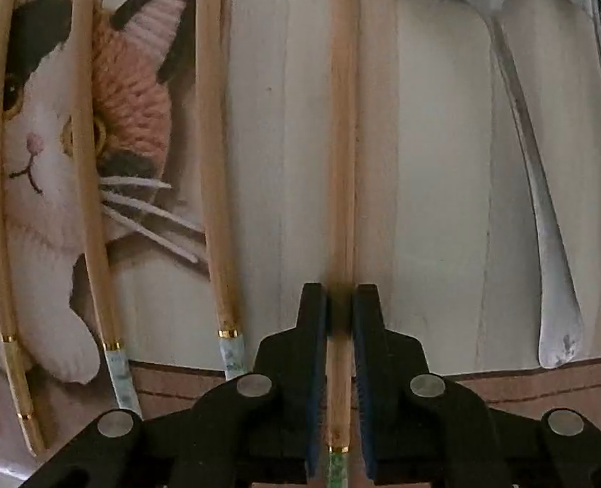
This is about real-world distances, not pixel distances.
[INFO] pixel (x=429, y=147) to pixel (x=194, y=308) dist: 8.4 centimetres.
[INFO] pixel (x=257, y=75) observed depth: 11.8 centimetres.
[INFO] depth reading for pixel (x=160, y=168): 12.5 centimetres.
